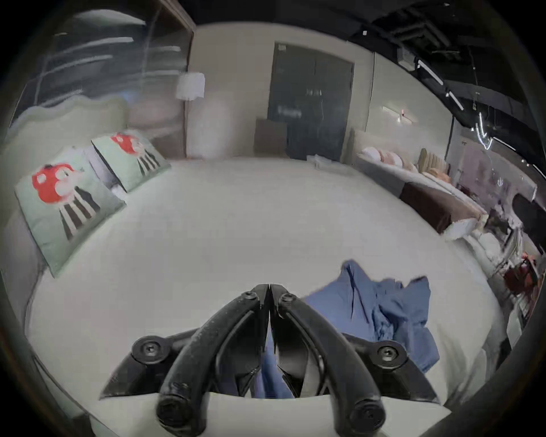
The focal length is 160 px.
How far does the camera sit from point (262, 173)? 85.1 centimeters
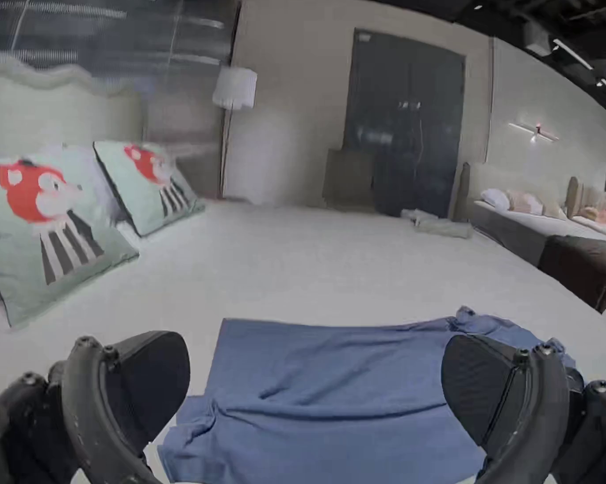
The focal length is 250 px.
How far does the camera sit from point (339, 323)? 46.6 centimeters
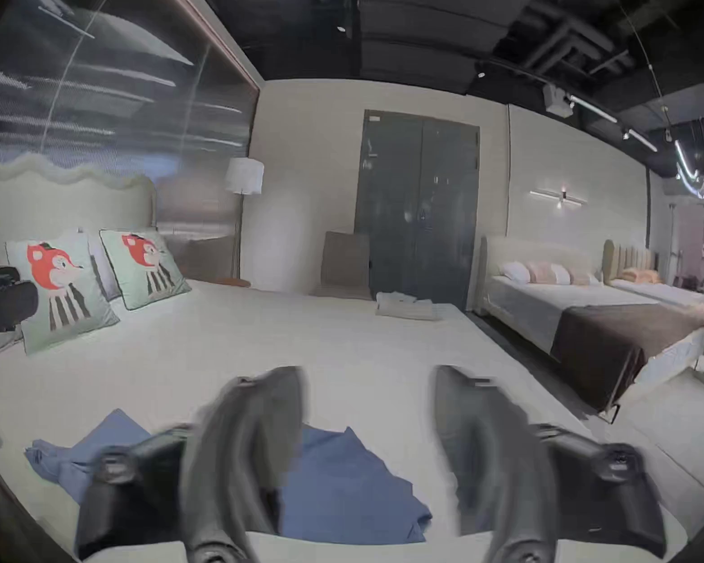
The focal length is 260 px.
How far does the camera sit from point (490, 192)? 270.7 centimeters
